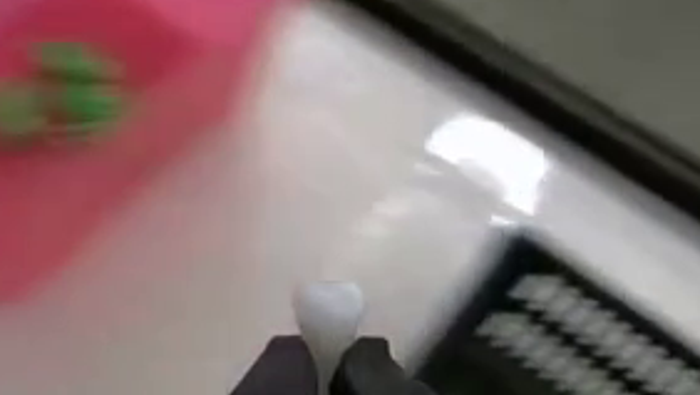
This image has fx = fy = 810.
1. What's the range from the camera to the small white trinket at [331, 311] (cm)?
10.4 cm
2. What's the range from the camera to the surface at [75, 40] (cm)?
35.5 cm
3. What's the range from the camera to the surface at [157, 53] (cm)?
36.4 cm
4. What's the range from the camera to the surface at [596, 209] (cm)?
38.5 cm
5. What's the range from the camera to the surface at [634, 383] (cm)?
29.7 cm
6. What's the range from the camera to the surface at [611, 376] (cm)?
30.0 cm
